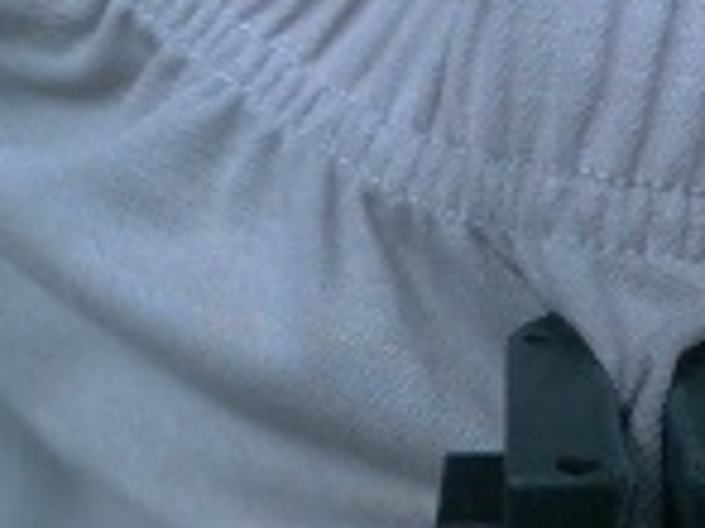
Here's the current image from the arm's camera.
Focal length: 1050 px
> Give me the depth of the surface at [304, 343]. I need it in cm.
About 10.4 centimeters
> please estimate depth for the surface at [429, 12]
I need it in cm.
About 11.8 centimeters
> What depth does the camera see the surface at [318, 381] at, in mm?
About 103 millimeters
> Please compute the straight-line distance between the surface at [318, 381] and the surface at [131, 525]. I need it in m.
About 0.130 meters
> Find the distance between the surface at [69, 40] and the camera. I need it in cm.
About 13.0 centimeters
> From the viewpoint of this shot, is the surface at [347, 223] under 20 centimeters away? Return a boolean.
True
